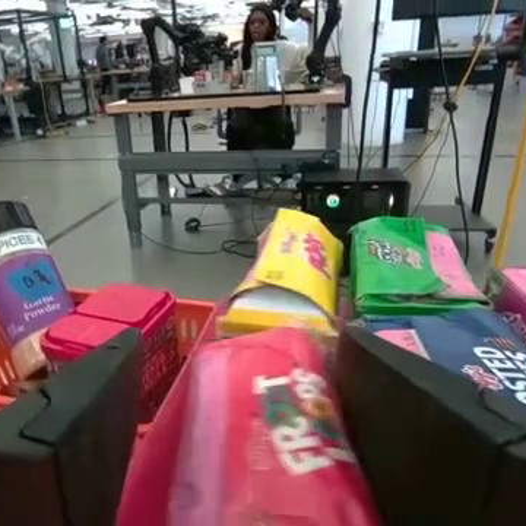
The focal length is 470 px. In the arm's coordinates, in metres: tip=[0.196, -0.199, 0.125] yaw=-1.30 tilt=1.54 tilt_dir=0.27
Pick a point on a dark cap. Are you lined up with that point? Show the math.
Dark cap: at (5, 216)
Where the gripper would land if lowered vertically: (240, 354)
Gap right in the image ~ -0.134 m
Gap up in the image ~ 0.195 m
Image right, in the arm's axes = (cos(yaw), sin(yaw)) = (cos(-1.30), sin(-1.30)) = (0.267, -0.964)
Image up, in the arm's axes = (-sin(yaw), cos(yaw)) = (0.964, 0.267)
Move = gap right * image right + gap up * image up = -0.134 * (0.267, -0.964) + 0.195 * (0.964, 0.267) = (0.152, 0.181) m
Goal = tip + move = (0.196, -0.199) + (0.152, 0.181) = (0.348, -0.018) m
Length of the move = sqrt(0.152**2 + 0.181**2) = 0.236 m
Lined up (within 0.02 m)? 0.236 >= 0.02, so no
